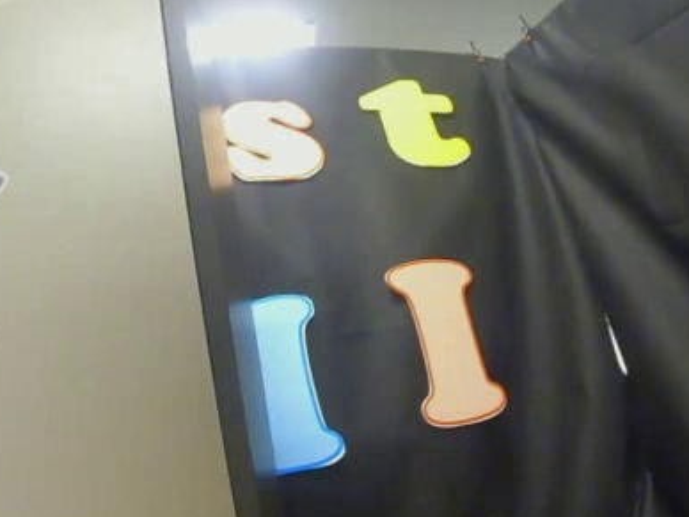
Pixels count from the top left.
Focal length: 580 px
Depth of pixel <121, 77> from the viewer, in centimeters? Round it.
37cm

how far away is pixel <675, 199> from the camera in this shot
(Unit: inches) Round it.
31in

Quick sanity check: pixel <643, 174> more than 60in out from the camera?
no

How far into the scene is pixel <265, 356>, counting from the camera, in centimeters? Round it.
79cm

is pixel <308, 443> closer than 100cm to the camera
yes

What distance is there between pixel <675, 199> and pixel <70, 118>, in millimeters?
808mm

